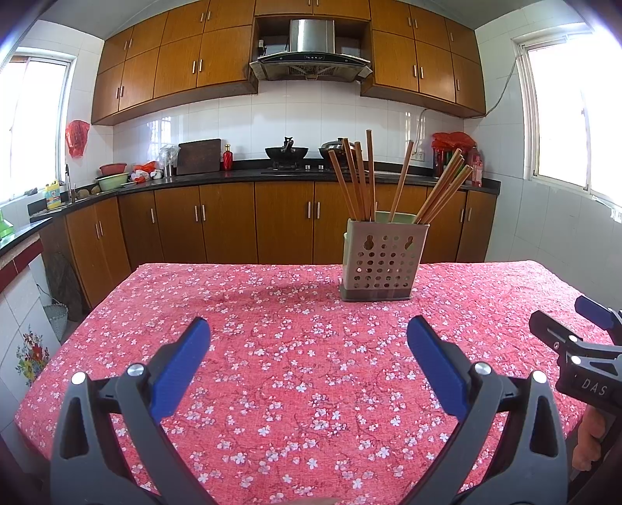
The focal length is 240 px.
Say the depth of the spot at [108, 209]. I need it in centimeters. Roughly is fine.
127 centimeters.

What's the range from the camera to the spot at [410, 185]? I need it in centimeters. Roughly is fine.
146 centimeters.

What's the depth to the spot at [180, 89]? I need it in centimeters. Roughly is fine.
128 centimeters.

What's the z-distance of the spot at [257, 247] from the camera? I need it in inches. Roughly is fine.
62 inches.

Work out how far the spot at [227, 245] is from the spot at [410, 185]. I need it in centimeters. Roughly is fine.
130 centimeters.

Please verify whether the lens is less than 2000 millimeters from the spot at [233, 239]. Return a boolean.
True

